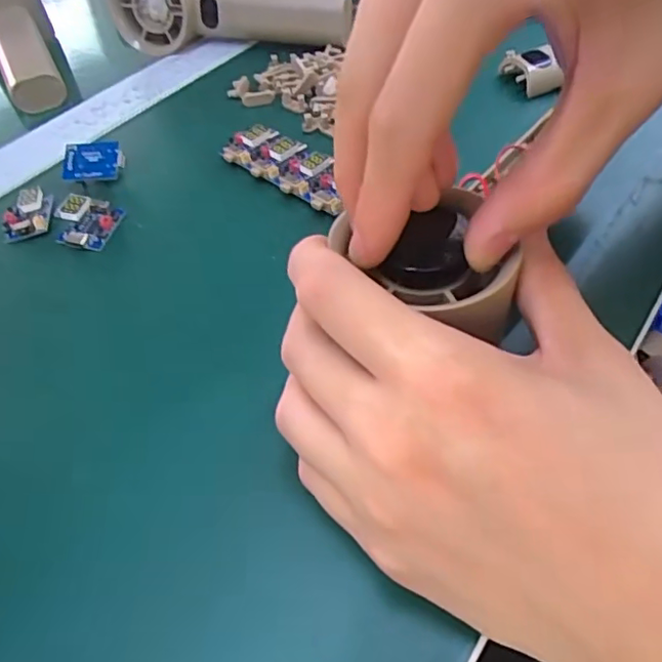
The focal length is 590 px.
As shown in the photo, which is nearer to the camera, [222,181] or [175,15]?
[222,181]

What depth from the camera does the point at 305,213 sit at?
28.2 centimetres

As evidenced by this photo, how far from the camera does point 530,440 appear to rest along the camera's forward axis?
5.30 inches

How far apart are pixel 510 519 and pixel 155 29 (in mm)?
401

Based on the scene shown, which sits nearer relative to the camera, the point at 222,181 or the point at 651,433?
the point at 651,433

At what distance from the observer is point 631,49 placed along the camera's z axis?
13.8 centimetres

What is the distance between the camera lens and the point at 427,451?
0.142 m

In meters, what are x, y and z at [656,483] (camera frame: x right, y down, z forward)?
(0.071, 0.033, 0.130)

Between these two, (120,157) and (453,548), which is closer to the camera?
(453,548)

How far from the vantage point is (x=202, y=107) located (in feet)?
1.172

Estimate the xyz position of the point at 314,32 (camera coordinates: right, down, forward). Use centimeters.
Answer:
(-1.1, -19.3, 38.2)

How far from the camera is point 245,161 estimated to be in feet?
1.009

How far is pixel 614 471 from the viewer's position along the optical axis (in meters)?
0.131

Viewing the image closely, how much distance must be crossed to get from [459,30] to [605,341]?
0.090 metres

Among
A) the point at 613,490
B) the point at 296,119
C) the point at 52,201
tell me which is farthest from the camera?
the point at 296,119

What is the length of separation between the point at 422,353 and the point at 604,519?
0.053 m

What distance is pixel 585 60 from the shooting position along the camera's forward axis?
0.455 ft

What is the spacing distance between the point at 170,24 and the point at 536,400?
374mm

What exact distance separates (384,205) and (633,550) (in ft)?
0.323

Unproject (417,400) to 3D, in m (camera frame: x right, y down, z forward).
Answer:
(0.021, 0.017, 0.143)

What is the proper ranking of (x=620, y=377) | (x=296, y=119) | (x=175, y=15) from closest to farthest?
1. (x=620, y=377)
2. (x=296, y=119)
3. (x=175, y=15)

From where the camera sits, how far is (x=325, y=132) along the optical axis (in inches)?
12.88

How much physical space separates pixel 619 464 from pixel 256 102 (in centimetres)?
29.4
